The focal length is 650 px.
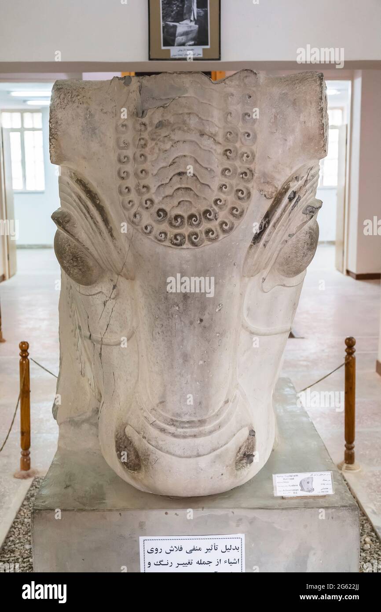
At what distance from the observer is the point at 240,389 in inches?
74.1

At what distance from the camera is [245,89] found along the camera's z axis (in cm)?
181

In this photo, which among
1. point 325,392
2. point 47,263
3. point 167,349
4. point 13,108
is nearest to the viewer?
point 167,349

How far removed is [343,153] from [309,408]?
734 centimetres

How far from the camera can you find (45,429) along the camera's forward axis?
4.59 metres

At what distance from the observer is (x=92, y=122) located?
1.86m

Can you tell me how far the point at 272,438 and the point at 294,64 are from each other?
2783 millimetres

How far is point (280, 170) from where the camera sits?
1.83 meters

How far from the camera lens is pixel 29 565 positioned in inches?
119

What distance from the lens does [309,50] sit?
3822mm

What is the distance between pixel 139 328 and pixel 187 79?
715 mm

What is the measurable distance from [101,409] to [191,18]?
2.75m

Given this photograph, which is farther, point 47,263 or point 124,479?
point 47,263

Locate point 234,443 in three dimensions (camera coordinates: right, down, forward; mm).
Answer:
(126, 390, 1833)

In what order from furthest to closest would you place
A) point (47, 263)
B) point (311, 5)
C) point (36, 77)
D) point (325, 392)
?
point (47, 263) > point (36, 77) > point (325, 392) > point (311, 5)

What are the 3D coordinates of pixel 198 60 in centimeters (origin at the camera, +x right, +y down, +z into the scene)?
(5, -148, 390)

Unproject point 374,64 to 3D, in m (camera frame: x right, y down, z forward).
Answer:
(1.12, -1.47, 3.93)

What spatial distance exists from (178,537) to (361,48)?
3120 mm

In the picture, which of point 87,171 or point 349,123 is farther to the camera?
point 349,123

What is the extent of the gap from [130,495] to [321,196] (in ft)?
51.3

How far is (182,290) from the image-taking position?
1.79 meters

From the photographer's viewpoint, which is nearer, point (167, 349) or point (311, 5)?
point (167, 349)

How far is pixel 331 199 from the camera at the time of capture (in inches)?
656
